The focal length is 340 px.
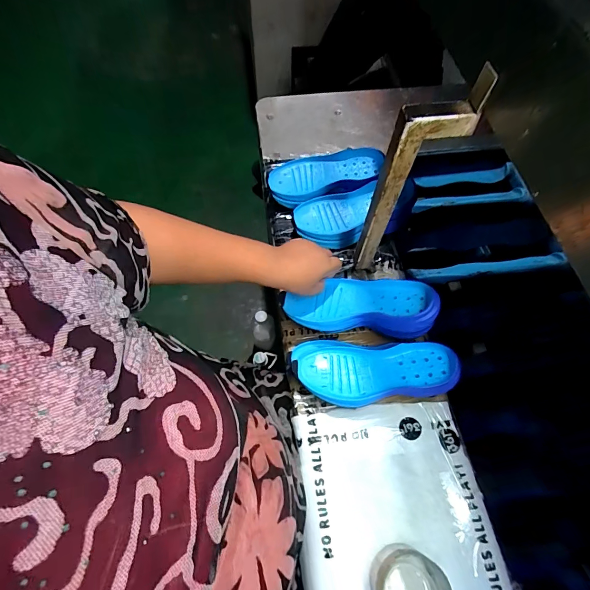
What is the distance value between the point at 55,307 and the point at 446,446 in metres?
0.526

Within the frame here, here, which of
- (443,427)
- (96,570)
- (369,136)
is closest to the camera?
(96,570)

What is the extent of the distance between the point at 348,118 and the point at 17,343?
0.879 meters

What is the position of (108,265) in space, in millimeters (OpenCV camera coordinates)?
(-135, -22, 247)

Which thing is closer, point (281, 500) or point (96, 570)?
point (96, 570)

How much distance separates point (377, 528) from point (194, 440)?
1.185ft

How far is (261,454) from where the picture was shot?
1.168ft

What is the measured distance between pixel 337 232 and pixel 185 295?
957 mm

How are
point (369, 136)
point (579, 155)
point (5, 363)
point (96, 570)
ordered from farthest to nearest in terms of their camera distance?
point (369, 136), point (579, 155), point (96, 570), point (5, 363)

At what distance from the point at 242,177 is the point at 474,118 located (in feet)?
4.712

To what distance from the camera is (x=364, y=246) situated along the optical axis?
52.9cm

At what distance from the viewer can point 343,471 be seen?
49.0 centimetres

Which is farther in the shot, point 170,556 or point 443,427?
point 443,427

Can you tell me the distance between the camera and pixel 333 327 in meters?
0.523

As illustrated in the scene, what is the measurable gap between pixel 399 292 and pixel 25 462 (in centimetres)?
46.8

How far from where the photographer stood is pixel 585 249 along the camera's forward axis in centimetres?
49.8

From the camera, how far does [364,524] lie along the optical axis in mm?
459

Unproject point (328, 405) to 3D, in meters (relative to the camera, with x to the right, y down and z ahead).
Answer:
(0.051, 0.171, 0.530)

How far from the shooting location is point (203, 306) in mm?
1402

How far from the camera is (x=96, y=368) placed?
180mm

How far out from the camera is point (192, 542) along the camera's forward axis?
215 mm

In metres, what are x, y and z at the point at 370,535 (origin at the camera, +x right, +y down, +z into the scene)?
(0.101, 0.319, 0.453)

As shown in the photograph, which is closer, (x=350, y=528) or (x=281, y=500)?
(x=281, y=500)
